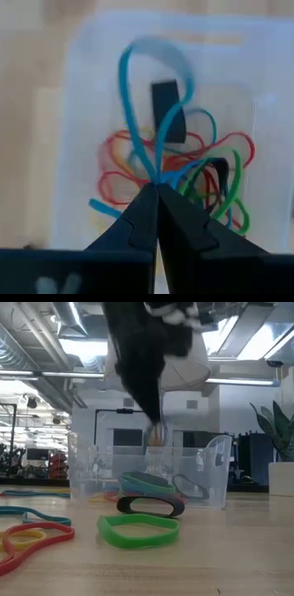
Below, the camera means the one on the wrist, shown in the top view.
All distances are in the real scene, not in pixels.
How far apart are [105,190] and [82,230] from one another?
0.04 metres

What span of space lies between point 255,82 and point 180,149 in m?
0.08

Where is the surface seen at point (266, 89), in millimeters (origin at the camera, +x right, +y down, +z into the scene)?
(95, -46, 220)

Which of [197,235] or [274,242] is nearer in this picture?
[197,235]

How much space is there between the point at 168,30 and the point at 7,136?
16.7cm

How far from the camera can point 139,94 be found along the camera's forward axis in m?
0.22

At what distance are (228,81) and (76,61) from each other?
5.06 inches

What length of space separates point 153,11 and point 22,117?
0.14 m

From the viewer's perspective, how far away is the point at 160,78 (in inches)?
8.79

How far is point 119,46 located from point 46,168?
4.85 inches

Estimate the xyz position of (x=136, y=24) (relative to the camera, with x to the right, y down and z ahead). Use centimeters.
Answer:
(-1.0, -10.4, 22.5)

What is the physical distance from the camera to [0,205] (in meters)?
0.23

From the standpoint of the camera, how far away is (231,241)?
0.206ft

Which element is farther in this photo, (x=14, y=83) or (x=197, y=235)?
(x=14, y=83)

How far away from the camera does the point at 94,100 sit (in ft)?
0.74

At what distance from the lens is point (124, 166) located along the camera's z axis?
0.21 metres

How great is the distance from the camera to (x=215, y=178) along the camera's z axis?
205 millimetres

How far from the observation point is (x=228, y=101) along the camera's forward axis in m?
0.22

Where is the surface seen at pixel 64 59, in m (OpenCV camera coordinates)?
(-0.073, -0.077, 0.226)

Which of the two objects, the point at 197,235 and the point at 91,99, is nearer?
the point at 197,235

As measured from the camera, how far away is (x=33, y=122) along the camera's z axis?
0.23m
